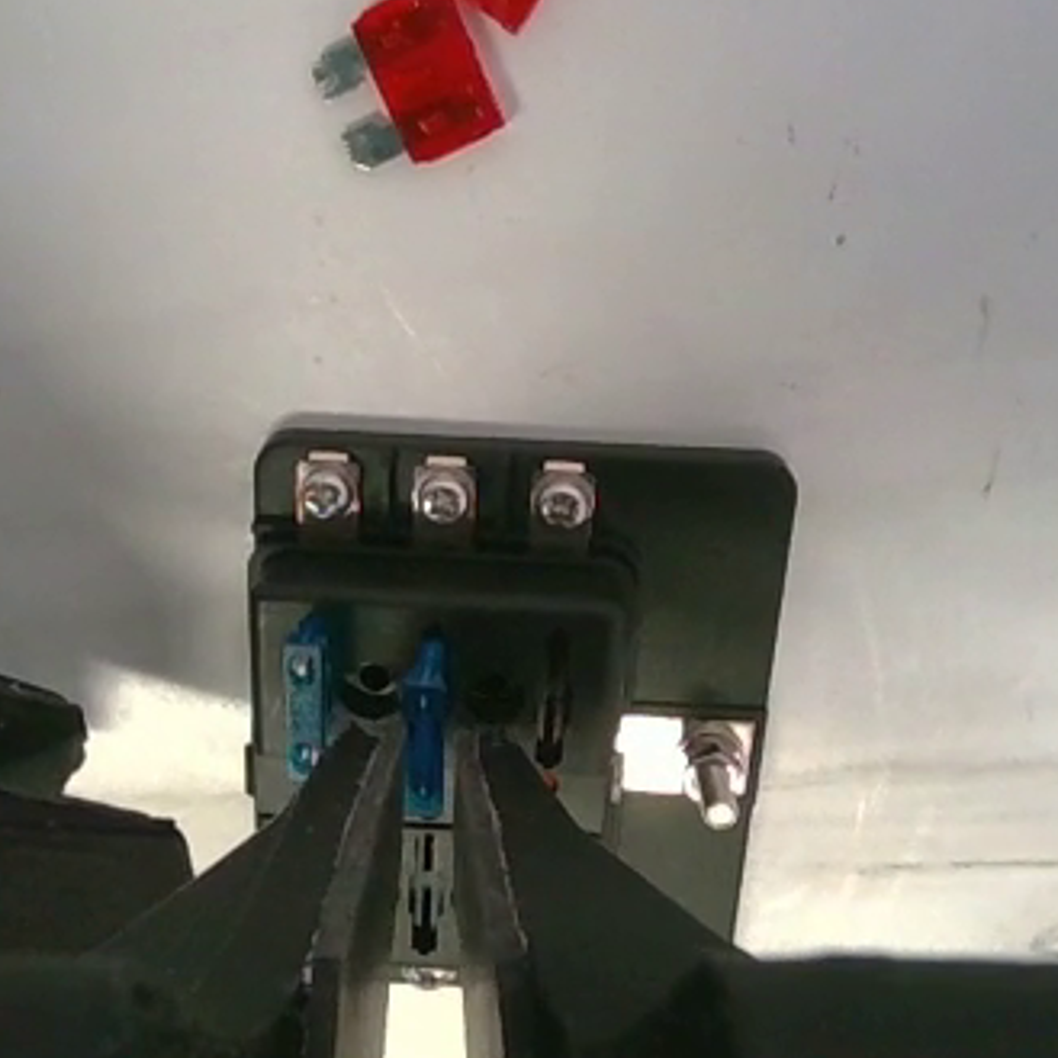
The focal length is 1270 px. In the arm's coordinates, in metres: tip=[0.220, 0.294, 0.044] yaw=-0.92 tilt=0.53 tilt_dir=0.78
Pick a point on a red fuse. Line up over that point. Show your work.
Red fuse: pixel (416, 46)
Going straight down, the gripper lands at: (408, 725)
Error right in the image: about 0.000 m
Error up in the image: about 0.078 m
Image right, in the arm's axes = (cos(yaw), sin(yaw)) = (cos(-0.92), sin(-0.92)) = (0.606, -0.796)
Image up, in the arm's axes = (-sin(yaw), cos(yaw)) = (0.796, 0.606)
Move = error right * image right + error up * image up = 0.000 * (0.606, -0.796) + 0.078 * (0.796, 0.606) = (0.062, 0.047) m
Goal = tip + move = (0.220, 0.294) + (0.062, 0.047) = (0.282, 0.341) m
Length of the move = sqrt(0.062^2 + 0.047^2) = 0.078 m
Lined up already (within 0.02 m)? 0.078 >= 0.02, so no
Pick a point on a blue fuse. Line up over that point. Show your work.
Blue fuse: pixel (422, 686)
Going straight down, the gripper lands at: (408, 725)
Error right in the image: about 0.001 m
Error up in the image: about 0.005 m
Image right, in the arm's axes = (cos(yaw), sin(yaw)) = (cos(-0.92), sin(-0.92)) = (0.606, -0.796)
Image up, in the arm's axes = (-sin(yaw), cos(yaw)) = (0.796, 0.606)
Move = error right * image right + error up * image up = 0.001 * (0.606, -0.796) + 0.005 * (0.796, 0.606) = (0.005, 0.002) m
Goal = tip + move = (0.220, 0.294) + (0.005, 0.002) = (0.225, 0.296) m
Length of the move = sqrt(0.005^2 + 0.002^2) = 0.005 m
Lined up already (within 0.02 m)? 0.005 < 0.02, so yes
